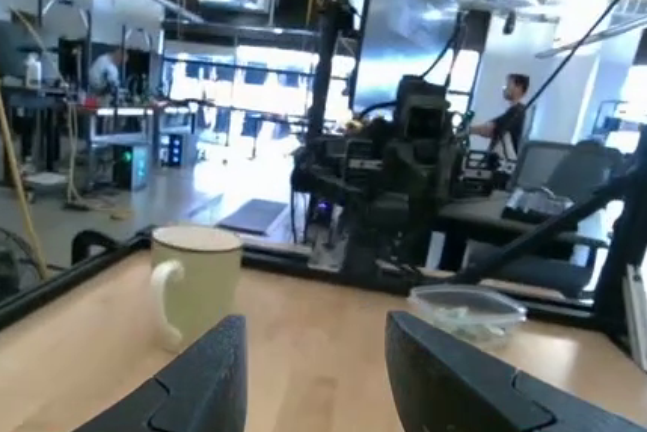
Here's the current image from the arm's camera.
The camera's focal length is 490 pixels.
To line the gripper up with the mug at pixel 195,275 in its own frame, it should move 8.1cm to the left and 13.6cm down.
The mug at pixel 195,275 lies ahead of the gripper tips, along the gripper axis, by 33.6cm.
